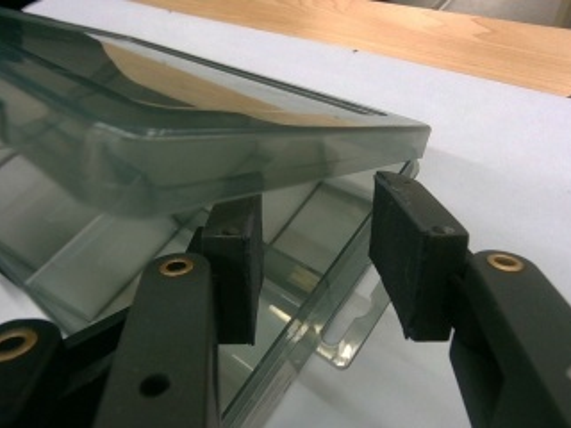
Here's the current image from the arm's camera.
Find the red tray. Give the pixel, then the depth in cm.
not in view
